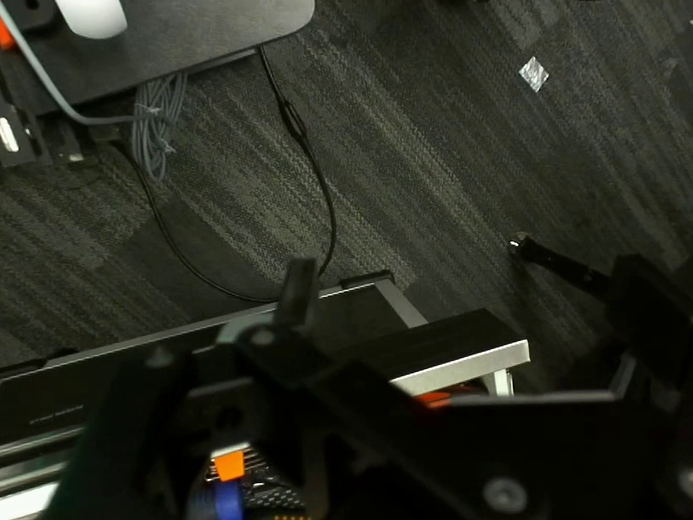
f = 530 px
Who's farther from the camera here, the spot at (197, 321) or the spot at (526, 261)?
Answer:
The spot at (526, 261).
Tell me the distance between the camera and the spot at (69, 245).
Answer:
1112 millimeters.
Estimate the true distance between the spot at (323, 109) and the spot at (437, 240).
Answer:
421 millimeters.
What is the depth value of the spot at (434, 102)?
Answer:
1219 millimeters.
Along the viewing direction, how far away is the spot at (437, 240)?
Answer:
1313 millimeters.
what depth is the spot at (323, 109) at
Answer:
1179 millimeters.
